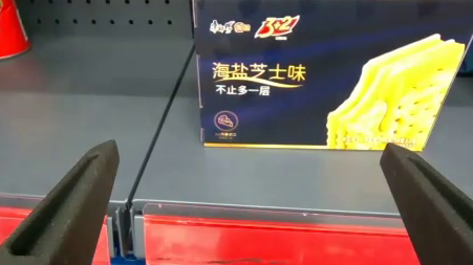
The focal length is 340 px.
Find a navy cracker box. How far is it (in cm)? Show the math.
Location: (330, 58)
Edges: (198, 67), (457, 67)
Size in the image = 457 - 198 = 259 px
Actual size ≈ 16.2 cm
Depth = focal length × actual size / size in the image = 340 × 16.2 / 259 = 21.3 cm
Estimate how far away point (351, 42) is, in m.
0.21
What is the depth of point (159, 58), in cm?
39.4
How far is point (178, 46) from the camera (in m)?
0.42
